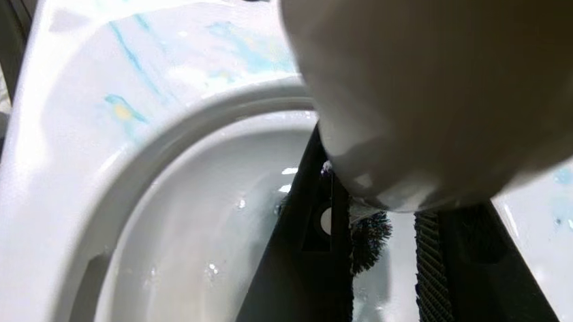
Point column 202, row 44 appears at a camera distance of 0.282 m.
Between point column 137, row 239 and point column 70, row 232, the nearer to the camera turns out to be point column 70, row 232.
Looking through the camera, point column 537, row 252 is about 0.267 m away.
